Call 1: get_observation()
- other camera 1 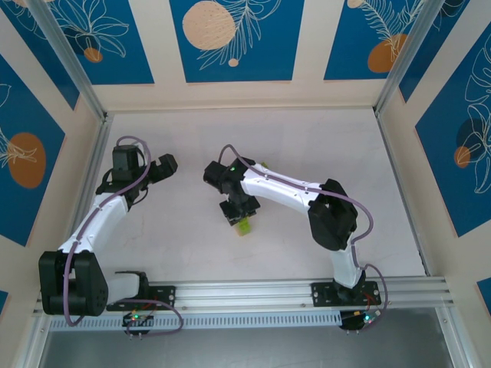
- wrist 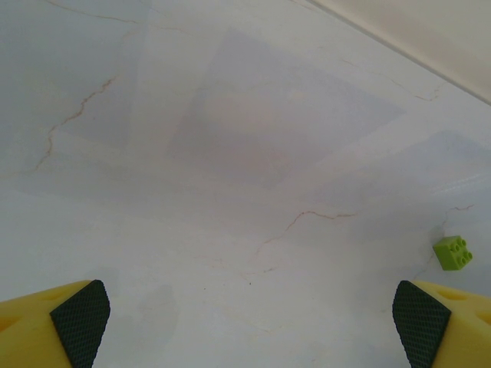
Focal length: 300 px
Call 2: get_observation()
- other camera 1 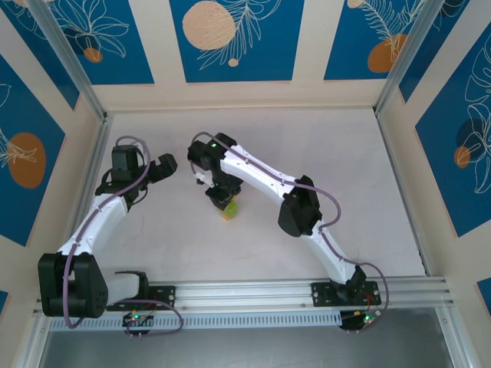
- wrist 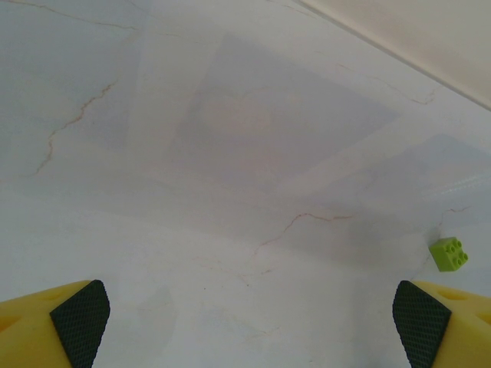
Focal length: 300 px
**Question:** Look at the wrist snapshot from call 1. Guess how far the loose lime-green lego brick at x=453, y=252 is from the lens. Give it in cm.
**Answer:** Around 35.3 cm

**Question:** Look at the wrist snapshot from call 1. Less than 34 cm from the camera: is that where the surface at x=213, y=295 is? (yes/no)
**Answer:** Yes

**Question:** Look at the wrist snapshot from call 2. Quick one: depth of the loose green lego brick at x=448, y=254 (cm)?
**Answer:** Around 35.6 cm

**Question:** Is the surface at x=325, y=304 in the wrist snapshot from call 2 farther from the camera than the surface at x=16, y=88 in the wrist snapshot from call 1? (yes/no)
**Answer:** Yes

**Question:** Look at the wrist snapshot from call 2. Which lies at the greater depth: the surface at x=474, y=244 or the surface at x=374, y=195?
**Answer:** The surface at x=474, y=244

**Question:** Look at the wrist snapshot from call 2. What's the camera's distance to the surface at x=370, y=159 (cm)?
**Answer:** Around 37.3 cm

